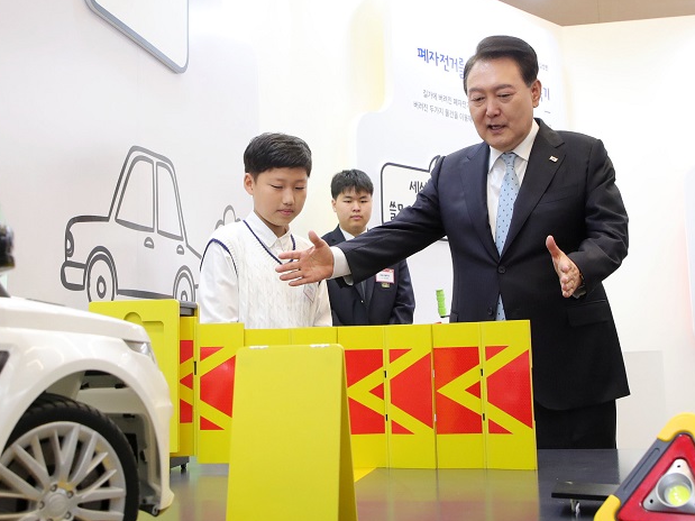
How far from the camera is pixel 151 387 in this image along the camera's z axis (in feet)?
3.81

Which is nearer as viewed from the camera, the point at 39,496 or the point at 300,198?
the point at 39,496

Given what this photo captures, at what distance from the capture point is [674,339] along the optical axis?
234 inches

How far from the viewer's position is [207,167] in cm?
370

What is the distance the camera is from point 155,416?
3.79 ft

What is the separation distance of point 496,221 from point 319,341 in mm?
629

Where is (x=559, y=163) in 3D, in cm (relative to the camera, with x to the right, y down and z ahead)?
(54, -25, 220)

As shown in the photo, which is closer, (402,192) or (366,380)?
(366,380)

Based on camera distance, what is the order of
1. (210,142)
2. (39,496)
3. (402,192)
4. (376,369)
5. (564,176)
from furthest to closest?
(402,192)
(210,142)
(564,176)
(376,369)
(39,496)

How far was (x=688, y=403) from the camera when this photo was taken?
5.82m

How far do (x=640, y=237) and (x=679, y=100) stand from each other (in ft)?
3.39

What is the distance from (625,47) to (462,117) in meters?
1.79

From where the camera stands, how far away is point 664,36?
6321mm

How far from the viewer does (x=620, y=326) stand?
20.2 feet

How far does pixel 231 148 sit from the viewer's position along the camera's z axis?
13.1ft

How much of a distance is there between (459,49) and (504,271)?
11.4ft

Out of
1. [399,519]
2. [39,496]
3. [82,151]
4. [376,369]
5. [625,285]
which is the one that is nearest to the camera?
[39,496]

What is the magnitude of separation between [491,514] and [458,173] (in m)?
1.22

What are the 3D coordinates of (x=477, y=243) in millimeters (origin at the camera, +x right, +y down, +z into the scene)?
(327, -44, 2181)

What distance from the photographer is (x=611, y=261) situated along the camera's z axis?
2025 millimetres

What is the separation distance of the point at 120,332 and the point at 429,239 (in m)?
1.43

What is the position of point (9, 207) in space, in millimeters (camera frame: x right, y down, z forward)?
(-872, -138, 2208)

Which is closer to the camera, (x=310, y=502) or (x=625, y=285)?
(x=310, y=502)
